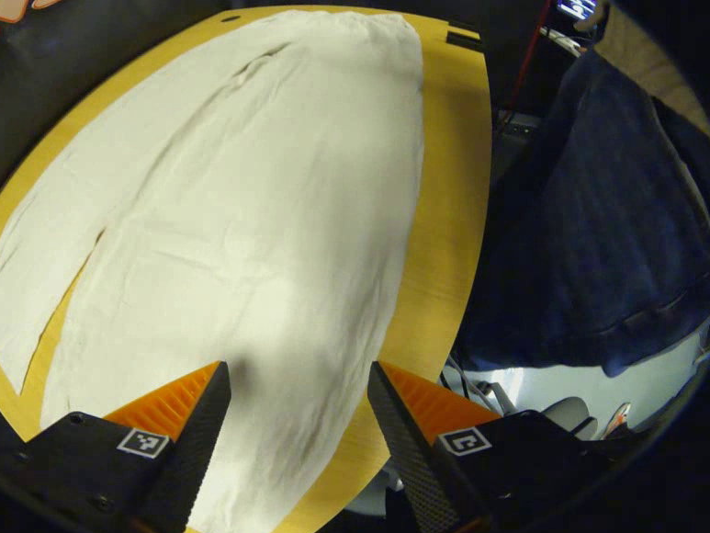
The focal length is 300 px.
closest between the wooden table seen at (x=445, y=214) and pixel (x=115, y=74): the wooden table seen at (x=445, y=214)
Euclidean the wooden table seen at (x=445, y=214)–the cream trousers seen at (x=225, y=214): 16.2 centimeters
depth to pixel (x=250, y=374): 16.2 centimeters
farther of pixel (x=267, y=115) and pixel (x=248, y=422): pixel (x=267, y=115)
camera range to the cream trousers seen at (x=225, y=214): 19.2 centimeters
